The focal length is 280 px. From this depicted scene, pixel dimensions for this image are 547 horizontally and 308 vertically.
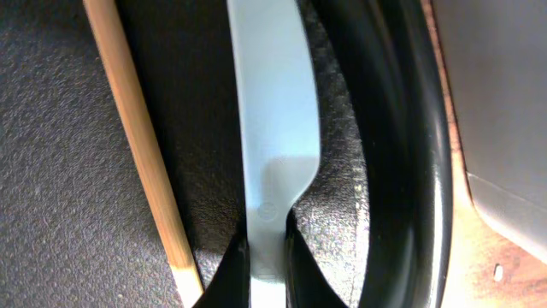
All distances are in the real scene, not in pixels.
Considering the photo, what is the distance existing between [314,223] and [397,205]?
1.05 inches

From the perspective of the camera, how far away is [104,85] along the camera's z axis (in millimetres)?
81

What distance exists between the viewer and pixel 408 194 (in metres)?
0.08

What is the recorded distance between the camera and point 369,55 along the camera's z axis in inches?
2.82

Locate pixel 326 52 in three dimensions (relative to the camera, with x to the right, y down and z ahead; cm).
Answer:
(1.6, -2.8, 7.8)

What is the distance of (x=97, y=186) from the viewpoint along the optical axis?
0.09 meters

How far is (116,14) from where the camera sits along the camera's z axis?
0.07m

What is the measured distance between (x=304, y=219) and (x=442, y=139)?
4.7 cm

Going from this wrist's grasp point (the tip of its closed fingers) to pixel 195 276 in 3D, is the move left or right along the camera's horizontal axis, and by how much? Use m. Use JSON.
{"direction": "left", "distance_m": 0.027}

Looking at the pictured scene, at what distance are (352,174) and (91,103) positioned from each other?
0.08 meters

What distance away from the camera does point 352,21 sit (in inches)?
2.78

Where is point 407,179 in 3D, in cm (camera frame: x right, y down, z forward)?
(3.8, 0.7, 7.8)

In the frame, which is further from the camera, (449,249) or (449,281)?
(449,281)

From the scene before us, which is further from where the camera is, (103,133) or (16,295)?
(16,295)

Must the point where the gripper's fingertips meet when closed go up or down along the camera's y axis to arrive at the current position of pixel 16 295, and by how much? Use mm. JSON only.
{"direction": "down", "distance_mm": 21}

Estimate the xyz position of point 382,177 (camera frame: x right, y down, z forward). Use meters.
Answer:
(0.034, 0.008, 0.084)

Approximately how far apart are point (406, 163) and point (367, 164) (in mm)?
12

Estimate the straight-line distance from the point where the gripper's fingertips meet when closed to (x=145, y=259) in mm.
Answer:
46

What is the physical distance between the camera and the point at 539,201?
64mm

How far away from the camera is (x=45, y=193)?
0.09 metres

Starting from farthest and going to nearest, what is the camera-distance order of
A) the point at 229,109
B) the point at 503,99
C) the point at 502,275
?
1. the point at 502,275
2. the point at 229,109
3. the point at 503,99

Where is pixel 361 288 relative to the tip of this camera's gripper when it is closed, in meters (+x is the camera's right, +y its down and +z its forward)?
(0.033, 0.015, 0.007)

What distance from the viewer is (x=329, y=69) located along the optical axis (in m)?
0.08

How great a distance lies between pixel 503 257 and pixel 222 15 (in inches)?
4.99

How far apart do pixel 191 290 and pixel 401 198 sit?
7.8 cm

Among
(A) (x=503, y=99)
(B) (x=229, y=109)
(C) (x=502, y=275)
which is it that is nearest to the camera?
(A) (x=503, y=99)
